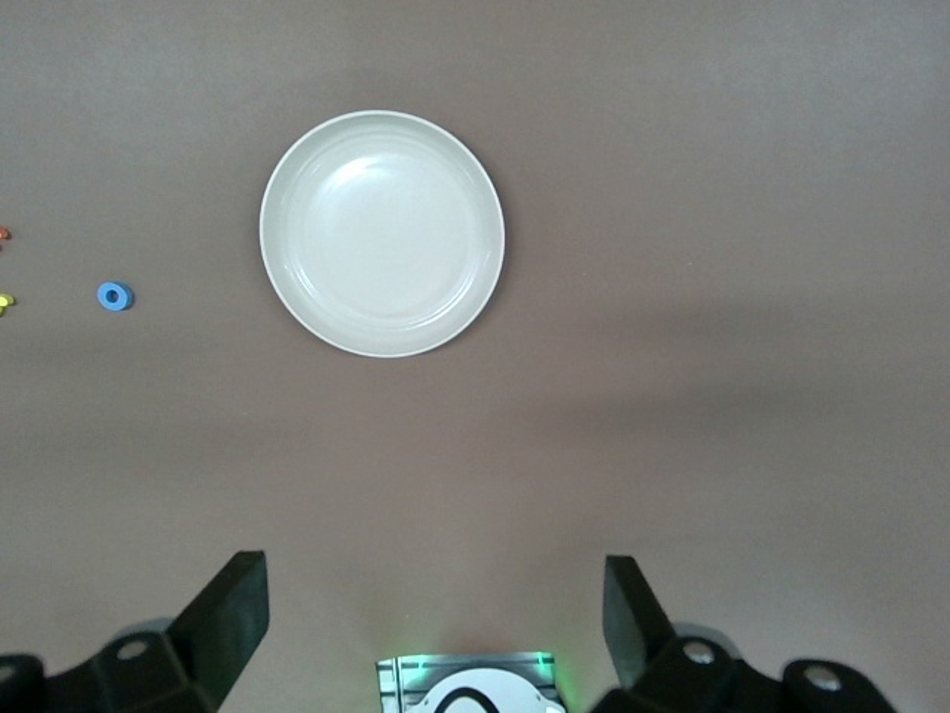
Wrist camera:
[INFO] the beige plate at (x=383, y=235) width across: 20 centimetres.
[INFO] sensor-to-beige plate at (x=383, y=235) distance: 49 centimetres.
